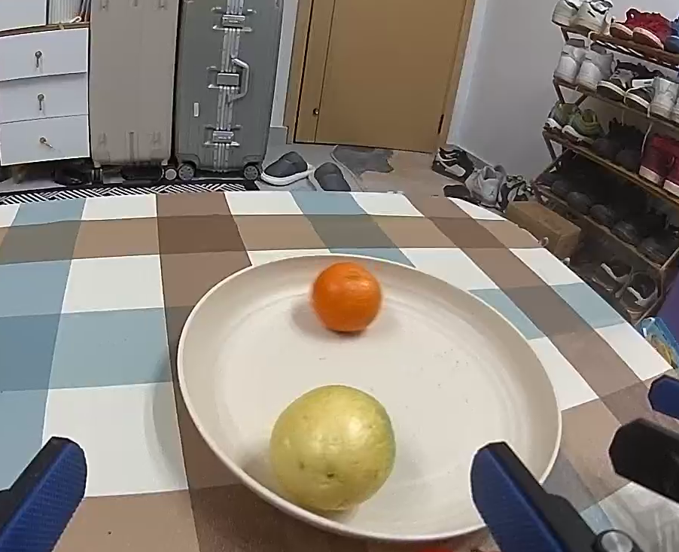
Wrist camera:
Question: In this picture, how far from the camera is pixel (566, 288) (meters)? Round it.
Answer: 0.5

Question: Tell me how far it is between pixel (420, 284) and pixel (114, 134). Use meters. Round it.
Answer: 1.7

Question: Please compute the straight-line distance between pixel (461, 122) and pixel (338, 96). Use meters. Round it.
Answer: 0.9

Question: Estimate the true distance between pixel (486, 74) and pixel (59, 131). Use meters. Round it.
Answer: 2.4

Question: How far off is pixel (59, 131) from whoever took this picture (meters)? Round it.
Answer: 1.6

Question: Which one is more distant from the lens: pixel (338, 96) or pixel (114, 134)?
Answer: pixel (338, 96)

